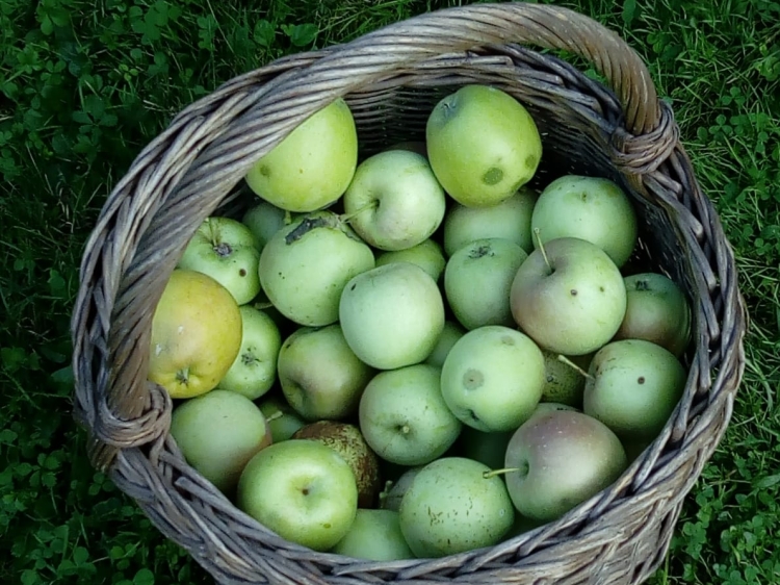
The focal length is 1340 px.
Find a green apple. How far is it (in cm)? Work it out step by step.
Location: (193, 334)
Endpoints: (183, 398), (202, 273)
Size in the image = sqrt((202 - 183)^2 + (398 - 273)^2) = 126 px
True size: about 6.9 cm
Depth = focal length * true size / size in the image = 1340 * 6.9 / 126 = 73.4 cm
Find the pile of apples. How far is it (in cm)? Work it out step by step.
Location: (419, 338)
Endpoints: (153, 367), (685, 305)
Size in the image = sqrt((685 - 153)^2 + (367 - 305)^2) = 536 px
True size: about 30.7 cm
Depth = focal length * true size / size in the image = 1340 * 30.7 / 536 = 76.8 cm
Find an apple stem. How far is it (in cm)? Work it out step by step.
Location: (542, 249)
Endpoints: (535, 228), (551, 273)
Size in the image = sqrt((551 - 535)^2 + (273 - 228)^2) = 48 px
True size: about 2.7 cm
Depth = focal length * true size / size in the image = 1340 * 2.7 / 48 = 75.4 cm
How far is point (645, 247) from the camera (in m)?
0.83
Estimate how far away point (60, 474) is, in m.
0.92
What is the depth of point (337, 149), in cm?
78.7
